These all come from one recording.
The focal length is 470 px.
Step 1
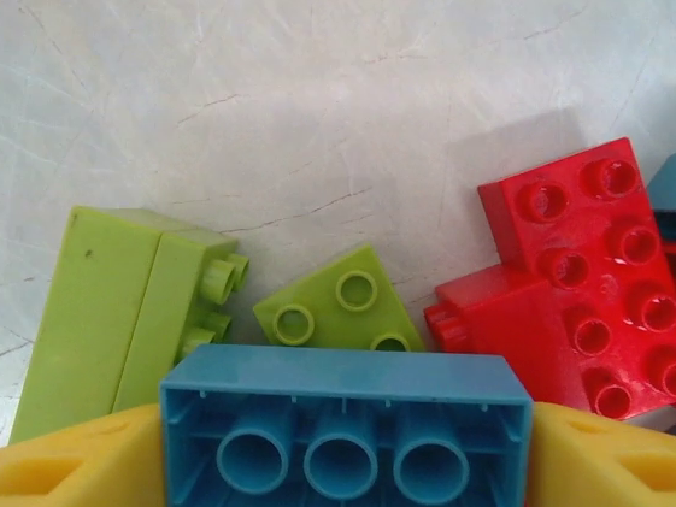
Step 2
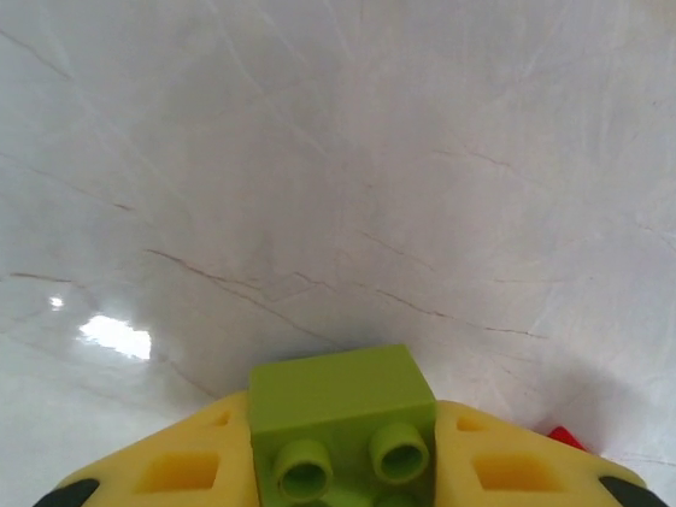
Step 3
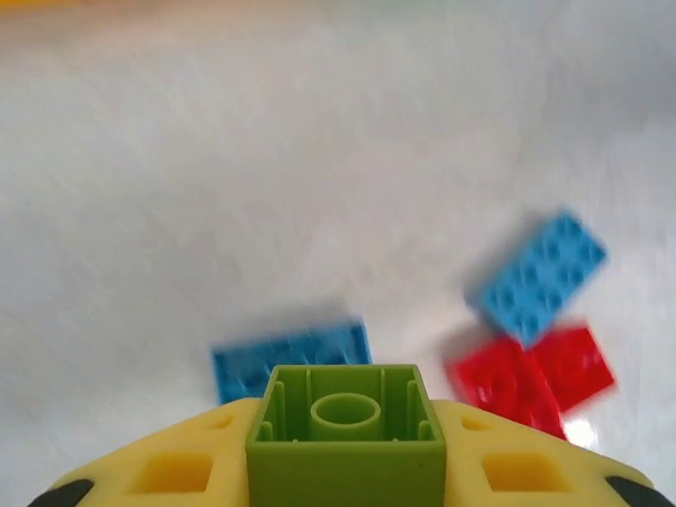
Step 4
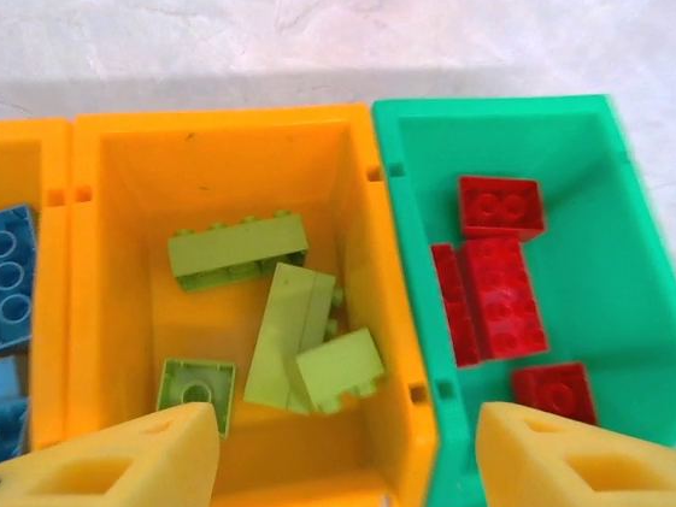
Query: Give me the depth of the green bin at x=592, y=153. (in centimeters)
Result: 23.0
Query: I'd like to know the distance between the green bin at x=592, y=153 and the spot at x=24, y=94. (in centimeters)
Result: 30.8
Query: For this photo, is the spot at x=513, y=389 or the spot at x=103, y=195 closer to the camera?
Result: spot at x=103, y=195
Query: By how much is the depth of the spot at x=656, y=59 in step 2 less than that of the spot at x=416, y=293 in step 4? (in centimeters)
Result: 8.6
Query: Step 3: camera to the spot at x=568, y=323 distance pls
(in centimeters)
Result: 23.3
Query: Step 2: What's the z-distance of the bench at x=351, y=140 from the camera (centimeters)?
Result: 8.9
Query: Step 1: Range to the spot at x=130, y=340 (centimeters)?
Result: 9.8
